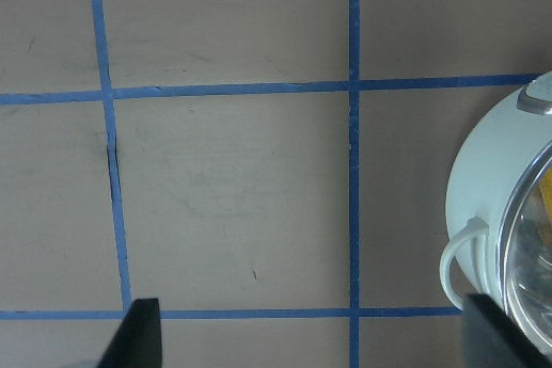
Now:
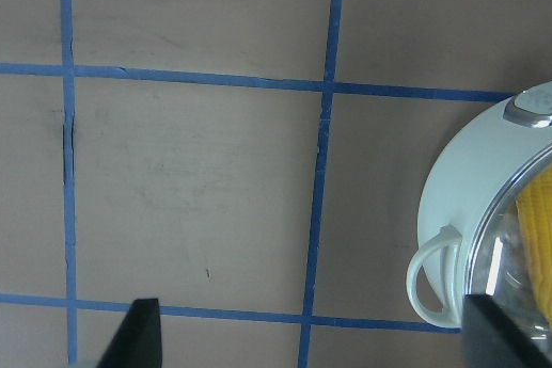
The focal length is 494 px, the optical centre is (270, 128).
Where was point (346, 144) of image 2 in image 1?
[376, 139]
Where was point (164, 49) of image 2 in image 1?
[195, 65]
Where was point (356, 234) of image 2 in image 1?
[394, 225]
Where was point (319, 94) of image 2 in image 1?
[346, 93]
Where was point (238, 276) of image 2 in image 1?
[284, 276]
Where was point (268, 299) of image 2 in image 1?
[315, 295]
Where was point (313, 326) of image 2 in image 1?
[361, 319]
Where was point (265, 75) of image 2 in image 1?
[292, 80]
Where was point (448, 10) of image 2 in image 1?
[464, 0]
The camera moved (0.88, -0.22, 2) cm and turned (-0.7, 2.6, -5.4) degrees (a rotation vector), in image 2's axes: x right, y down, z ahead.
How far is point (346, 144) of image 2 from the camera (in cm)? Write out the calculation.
In image 1: (376, 139)
Lens distortion: small
With the camera's turn undone = (376, 139) rotated by (0.7, -2.6, 5.4) degrees = (352, 142)
Shift in x = 352 - 346 = 6 px, too small to triangulate
Estimated depth ≈ 46.0 cm
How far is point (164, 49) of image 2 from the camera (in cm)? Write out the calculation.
In image 1: (195, 65)
Lens distortion: small
With the camera's turn undone = (195, 65) rotated by (0.7, -2.6, 5.4) degrees = (178, 50)
Shift in x = 178 - 164 = 14 px
Pixels from centre = 178 - 270 = -92 px
Depth = (focal length * move right - pixels from centre * move ahead) / shift = (494 * 0.88 - (-92) * 2) / 14 = (434.72 - (-184)) / 14 = 618.72 / 14 = 44.2 cm
